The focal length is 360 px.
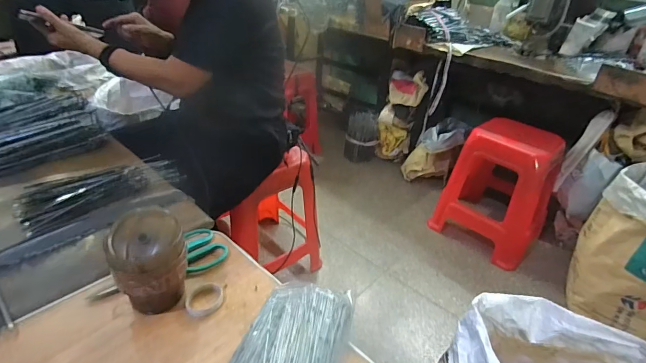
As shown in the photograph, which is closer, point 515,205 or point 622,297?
point 622,297

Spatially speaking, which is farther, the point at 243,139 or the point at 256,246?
the point at 256,246

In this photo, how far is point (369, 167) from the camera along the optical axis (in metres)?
2.116

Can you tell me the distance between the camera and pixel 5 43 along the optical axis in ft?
6.181

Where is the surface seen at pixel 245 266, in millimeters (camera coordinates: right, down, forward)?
(-117, 129, 559)

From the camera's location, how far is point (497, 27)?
1900mm

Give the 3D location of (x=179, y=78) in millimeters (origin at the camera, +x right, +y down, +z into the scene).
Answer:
(-341, -246, 875)

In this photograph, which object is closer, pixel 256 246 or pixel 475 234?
pixel 256 246

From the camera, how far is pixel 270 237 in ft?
5.024

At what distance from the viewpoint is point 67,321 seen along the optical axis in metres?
0.470

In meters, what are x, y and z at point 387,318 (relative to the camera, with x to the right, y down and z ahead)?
(0.221, 0.463, 1.236)

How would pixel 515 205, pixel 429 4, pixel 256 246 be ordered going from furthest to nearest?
pixel 429 4 → pixel 515 205 → pixel 256 246

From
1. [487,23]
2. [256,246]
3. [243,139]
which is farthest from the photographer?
[487,23]

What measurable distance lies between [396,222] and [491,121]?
61.7 centimetres

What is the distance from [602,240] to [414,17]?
1223 mm

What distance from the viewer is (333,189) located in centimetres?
187.7

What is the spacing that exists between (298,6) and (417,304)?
6.047 feet

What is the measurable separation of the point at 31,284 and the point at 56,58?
1423 millimetres

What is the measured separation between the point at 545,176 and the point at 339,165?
3.456ft

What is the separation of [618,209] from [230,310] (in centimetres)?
123.6

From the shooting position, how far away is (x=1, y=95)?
0.890 metres

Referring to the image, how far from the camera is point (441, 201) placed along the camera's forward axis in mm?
1601

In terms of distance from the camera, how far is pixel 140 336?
0.458 meters
